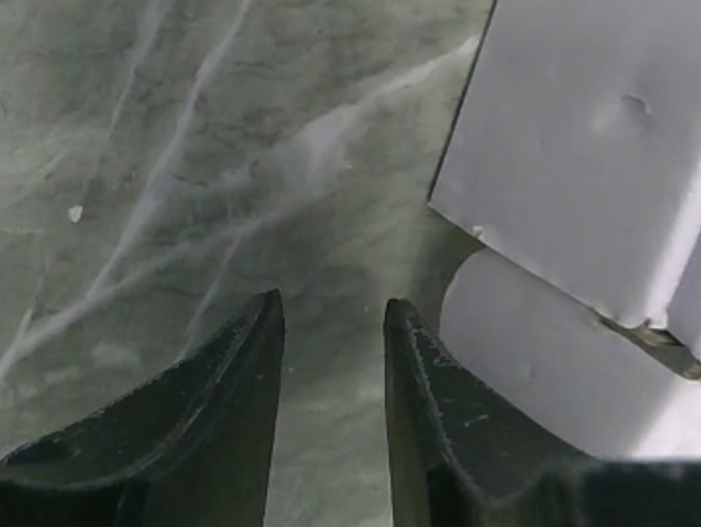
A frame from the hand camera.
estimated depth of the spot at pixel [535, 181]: 13.4cm.
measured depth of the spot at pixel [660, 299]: 11.3cm.
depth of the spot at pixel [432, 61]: 15.2cm.
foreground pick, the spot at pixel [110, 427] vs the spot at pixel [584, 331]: The spot at pixel [110, 427].
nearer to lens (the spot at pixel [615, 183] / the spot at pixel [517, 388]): The spot at pixel [615, 183].
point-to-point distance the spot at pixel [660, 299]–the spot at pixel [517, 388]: 3.5cm.
